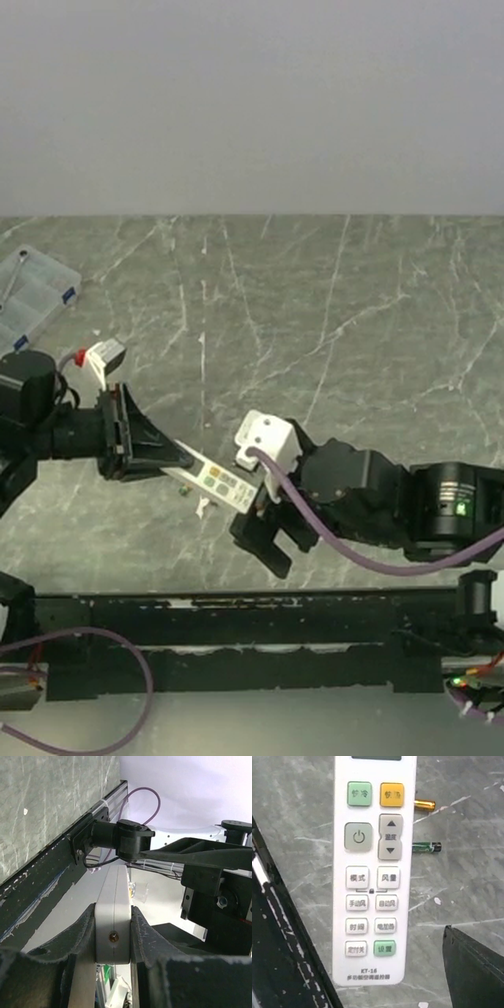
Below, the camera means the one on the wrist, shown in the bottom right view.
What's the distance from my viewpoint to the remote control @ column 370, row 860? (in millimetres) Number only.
154
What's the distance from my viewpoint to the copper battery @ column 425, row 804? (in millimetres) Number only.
366
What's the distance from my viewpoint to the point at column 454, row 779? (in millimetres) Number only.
380
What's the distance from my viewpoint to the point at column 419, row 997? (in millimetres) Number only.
347
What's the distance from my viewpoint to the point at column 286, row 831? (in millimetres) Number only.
360
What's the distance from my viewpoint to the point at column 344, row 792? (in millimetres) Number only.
147
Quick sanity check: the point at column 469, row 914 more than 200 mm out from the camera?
yes
